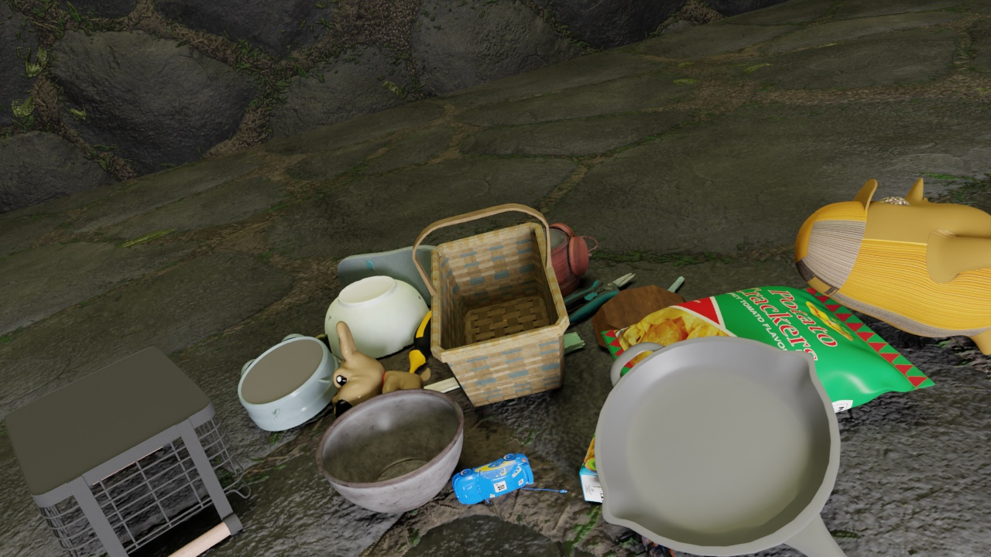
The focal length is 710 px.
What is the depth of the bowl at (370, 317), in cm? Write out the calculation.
Opposite edges: (326, 310), (428, 310)
Physical size parallel to the image plane ≈ 14.4 cm
Apparent size = 428 - 326 = 102 px
Distance from the camera = focal length × physical size / apparent size = 710 × 14.4 / 102 = 100.2 cm
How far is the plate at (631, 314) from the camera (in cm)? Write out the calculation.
Opposite edges: (597, 342), (679, 294)
Physical size parallel to the image plane ≈ 11.5 cm
Apparent size = √((679 - 597)² + (342 - 294)²) = 95 px
Distance from the camera = focal length × physical size / apparent size = 710 × 11.5 / 95 = 85.9 cm
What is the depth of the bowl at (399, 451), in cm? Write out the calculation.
Opposite edges: (316, 449), (462, 449)
Physical size parallel to the image plane ≈ 14.2 cm
Apparent size = 462 - 316 = 146 px
Distance from the camera = focal length × physical size / apparent size = 710 × 14.2 / 146 = 69.1 cm
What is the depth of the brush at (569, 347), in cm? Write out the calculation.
Opposite edges: (435, 390), (581, 338)
Physical size parallel to the image plane ≈ 18.8 cm
Apparent size = √((581 - 435)² + (390 - 338)²) = 155 px
Distance from the camera = focal length × physical size / apparent size = 710 × 18.8 / 155 = 86.1 cm
